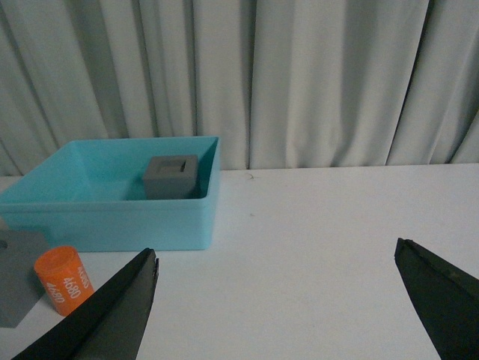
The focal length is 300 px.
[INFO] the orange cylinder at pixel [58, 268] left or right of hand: Left
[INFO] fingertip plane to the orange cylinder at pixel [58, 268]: 17.0 centimetres
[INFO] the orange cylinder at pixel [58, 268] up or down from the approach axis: Down
